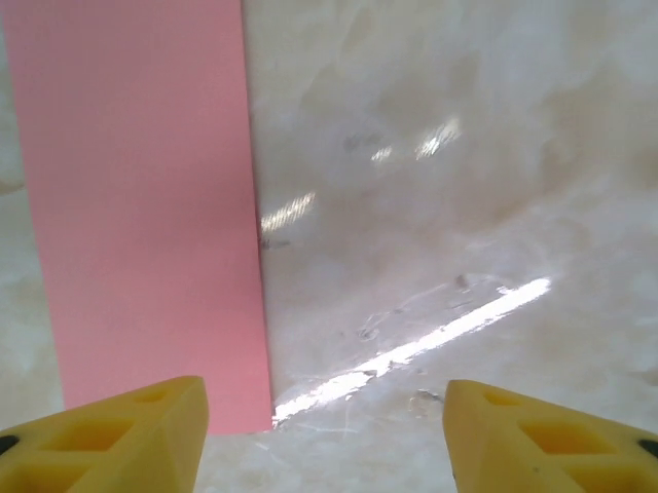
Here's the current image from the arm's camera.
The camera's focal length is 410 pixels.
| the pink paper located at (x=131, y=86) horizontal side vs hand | left |
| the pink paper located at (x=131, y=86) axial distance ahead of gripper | 10 cm |
